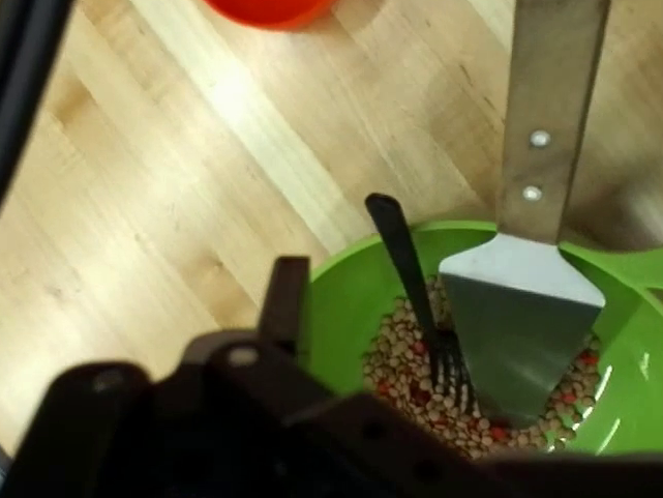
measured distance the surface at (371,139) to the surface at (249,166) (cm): 6.7
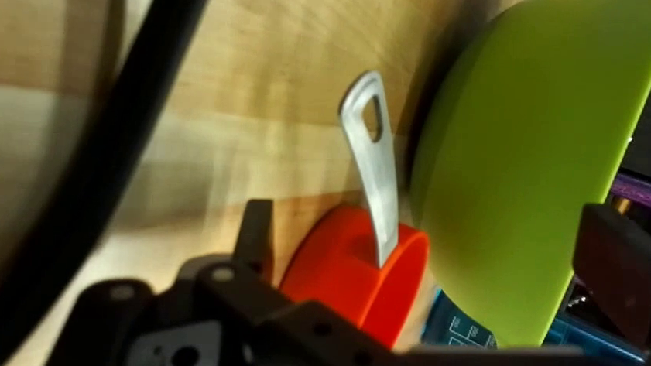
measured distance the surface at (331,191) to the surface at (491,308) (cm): 9.4
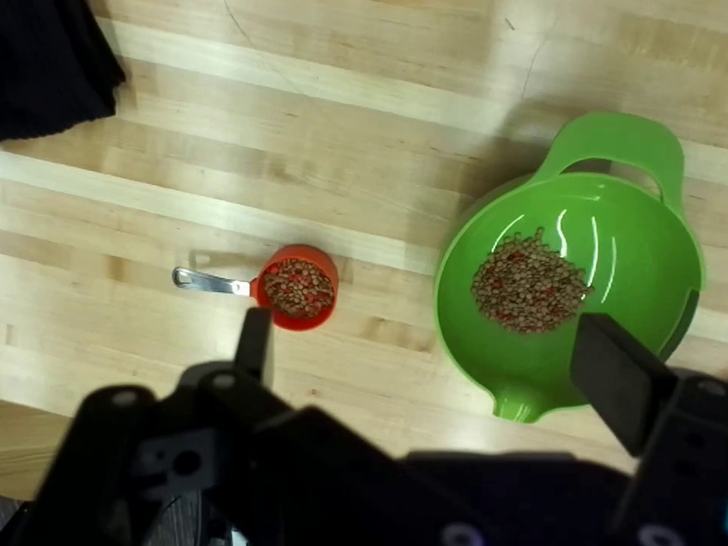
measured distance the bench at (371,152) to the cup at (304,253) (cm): 10.2
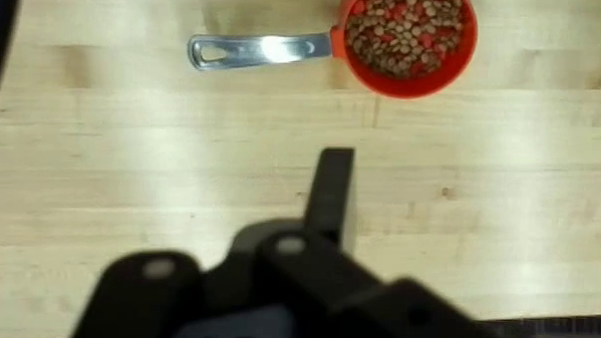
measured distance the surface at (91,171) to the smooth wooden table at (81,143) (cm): 1.8
